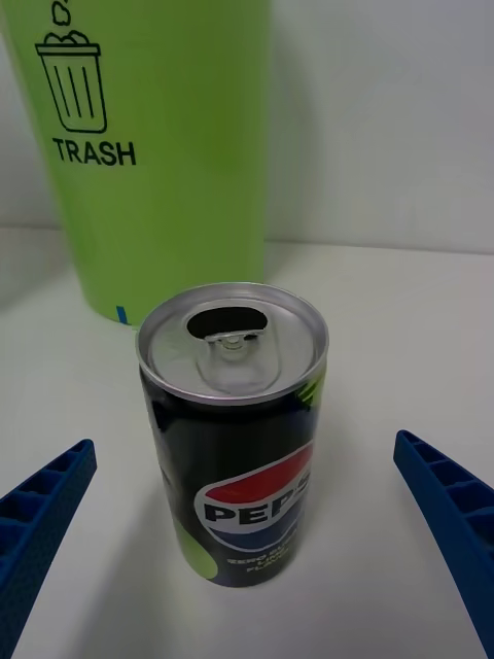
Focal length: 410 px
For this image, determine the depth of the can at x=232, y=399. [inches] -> Close to 3.6 inches.
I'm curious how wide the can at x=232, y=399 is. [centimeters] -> It measures about 4.5 centimeters.
